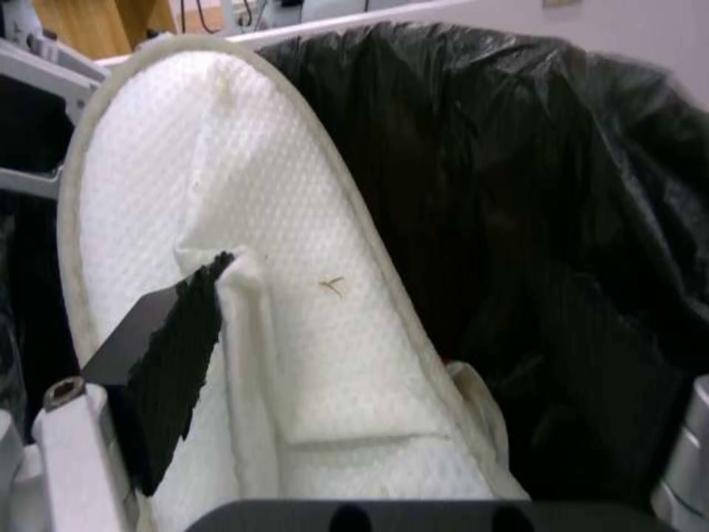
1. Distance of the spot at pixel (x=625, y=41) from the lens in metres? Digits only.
0.406
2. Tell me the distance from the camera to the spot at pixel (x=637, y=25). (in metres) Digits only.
0.400
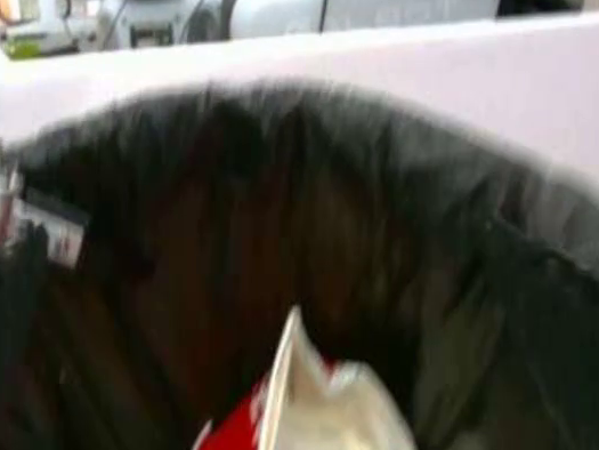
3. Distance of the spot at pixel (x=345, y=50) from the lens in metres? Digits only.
0.506
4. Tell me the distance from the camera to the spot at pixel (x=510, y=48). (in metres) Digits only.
0.546
